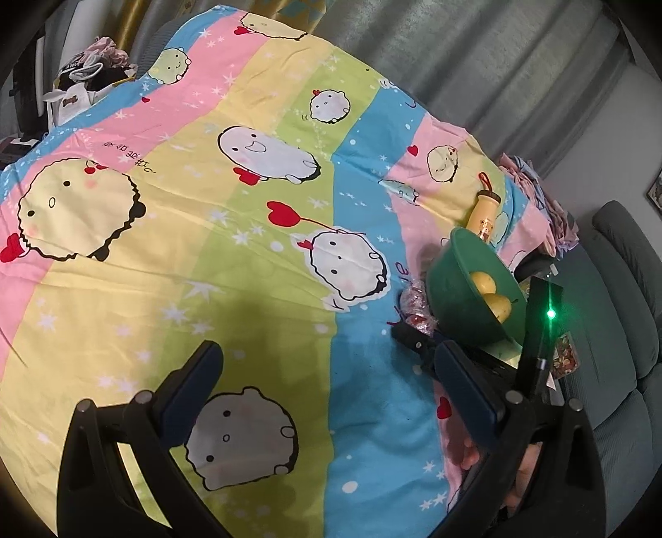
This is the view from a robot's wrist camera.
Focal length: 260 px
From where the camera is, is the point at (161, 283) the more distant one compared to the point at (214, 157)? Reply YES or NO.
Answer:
NO
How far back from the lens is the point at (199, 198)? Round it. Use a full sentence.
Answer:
Looking through the camera, the point at (199, 198) is about 22 cm away.
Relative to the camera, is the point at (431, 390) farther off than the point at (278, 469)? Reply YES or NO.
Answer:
YES
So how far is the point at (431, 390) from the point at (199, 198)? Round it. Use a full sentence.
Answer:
As the crow flies, the point at (431, 390) to the point at (199, 198) is 30 cm.
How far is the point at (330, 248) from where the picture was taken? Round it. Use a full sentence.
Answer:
The point at (330, 248) has a depth from the camera of 28 cm.
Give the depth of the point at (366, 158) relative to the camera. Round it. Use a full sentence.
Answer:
The image puts the point at (366, 158) at a depth of 48 cm.
